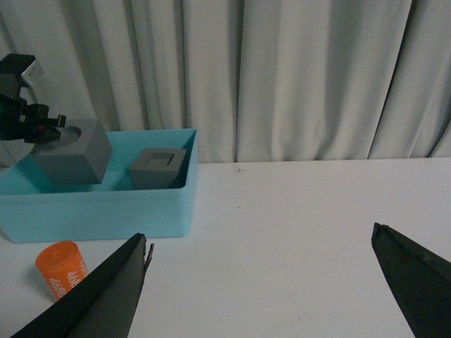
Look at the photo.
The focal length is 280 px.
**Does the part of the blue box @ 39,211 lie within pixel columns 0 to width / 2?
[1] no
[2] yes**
[2] yes

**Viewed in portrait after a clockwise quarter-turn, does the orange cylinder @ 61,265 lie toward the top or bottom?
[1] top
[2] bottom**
[1] top

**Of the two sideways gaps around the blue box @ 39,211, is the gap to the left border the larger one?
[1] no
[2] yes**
[1] no

